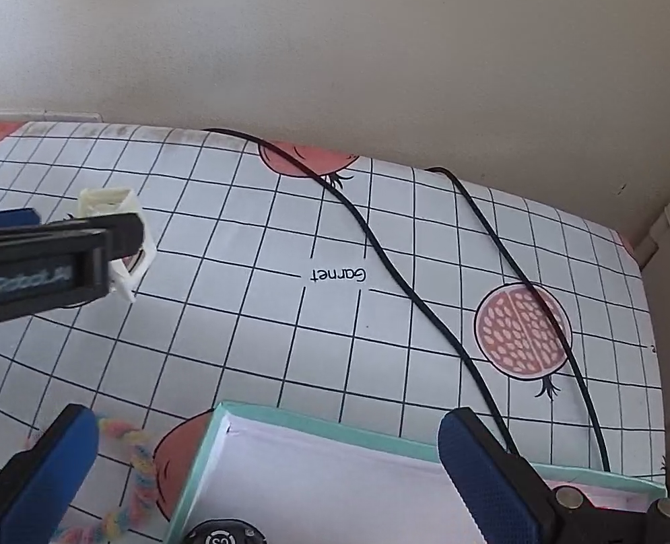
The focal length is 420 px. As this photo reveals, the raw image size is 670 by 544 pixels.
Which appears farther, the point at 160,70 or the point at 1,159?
the point at 160,70

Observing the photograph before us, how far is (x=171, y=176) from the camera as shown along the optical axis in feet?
0.832

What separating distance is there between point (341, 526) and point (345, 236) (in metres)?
0.155

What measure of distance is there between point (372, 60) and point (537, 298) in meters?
0.212

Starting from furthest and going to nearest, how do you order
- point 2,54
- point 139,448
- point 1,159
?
point 2,54
point 1,159
point 139,448

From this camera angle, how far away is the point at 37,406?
16.0 cm

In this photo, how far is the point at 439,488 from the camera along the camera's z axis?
0.164 meters

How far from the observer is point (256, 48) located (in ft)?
0.983

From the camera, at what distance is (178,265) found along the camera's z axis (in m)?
0.217

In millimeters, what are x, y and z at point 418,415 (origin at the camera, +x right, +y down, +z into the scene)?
(42, 68, 188)

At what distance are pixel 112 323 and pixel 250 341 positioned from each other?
74 millimetres

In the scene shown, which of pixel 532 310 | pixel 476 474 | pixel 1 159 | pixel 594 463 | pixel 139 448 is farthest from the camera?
pixel 1 159

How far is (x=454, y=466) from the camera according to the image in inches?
3.79

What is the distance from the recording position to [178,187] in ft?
0.817

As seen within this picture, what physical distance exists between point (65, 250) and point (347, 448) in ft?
0.427

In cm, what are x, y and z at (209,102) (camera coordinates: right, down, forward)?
(-11.1, -15.8, 34.8)

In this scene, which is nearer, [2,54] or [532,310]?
[532,310]

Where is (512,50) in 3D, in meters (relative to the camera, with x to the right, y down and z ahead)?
(0.143, -0.167, 0.264)

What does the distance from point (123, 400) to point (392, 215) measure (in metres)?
0.186

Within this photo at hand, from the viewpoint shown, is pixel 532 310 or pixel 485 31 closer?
pixel 532 310

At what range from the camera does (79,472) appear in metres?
0.078

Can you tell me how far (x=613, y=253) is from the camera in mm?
269

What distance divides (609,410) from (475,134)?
0.242m
